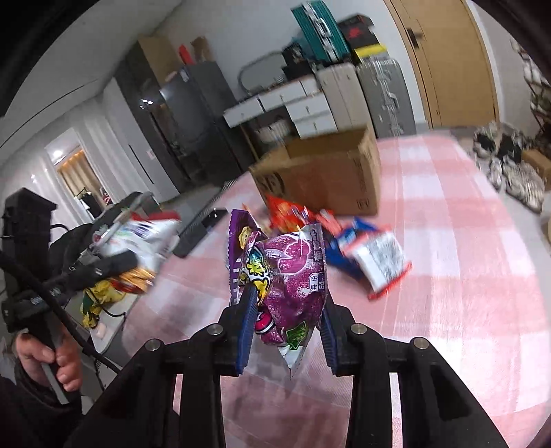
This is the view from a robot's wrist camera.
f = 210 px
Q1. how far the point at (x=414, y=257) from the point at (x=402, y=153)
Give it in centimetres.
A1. I'd say 31.9 centimetres.

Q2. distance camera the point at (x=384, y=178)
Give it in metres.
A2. 0.369 metres from the camera.

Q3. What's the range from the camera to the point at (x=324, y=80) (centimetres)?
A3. 127.9 centimetres, roughly.

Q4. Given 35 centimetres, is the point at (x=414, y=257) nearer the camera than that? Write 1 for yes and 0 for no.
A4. 1

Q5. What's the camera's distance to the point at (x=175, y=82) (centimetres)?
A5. Estimated at 152.8 centimetres.

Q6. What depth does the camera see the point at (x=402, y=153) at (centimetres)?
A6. About 41.3 centimetres from the camera.

